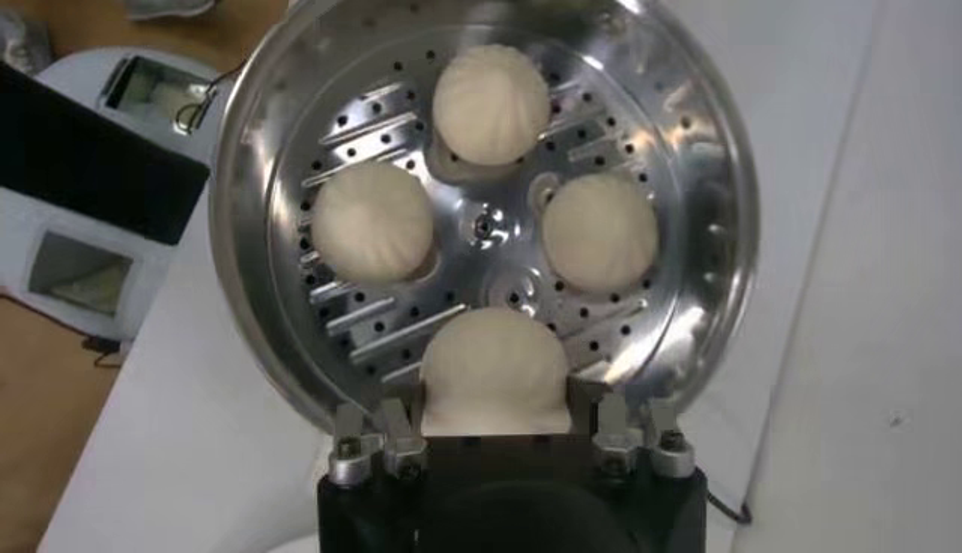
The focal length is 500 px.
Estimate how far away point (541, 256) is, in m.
0.328
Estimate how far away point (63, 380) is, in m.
1.106
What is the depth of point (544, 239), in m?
0.320
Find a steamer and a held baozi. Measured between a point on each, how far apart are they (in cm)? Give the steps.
Steamer: pixel (723, 181), depth ≈ 29.3 cm
Held baozi: pixel (493, 373), depth ≈ 23.1 cm
Difference across the image ≈ 17.2 cm
Depth difference = 29.3 - 23.1 = 6.2 cm
Distance = √(difference across the image² + depth difference²) = √(17.2² + 6.2²) = 18.3 cm
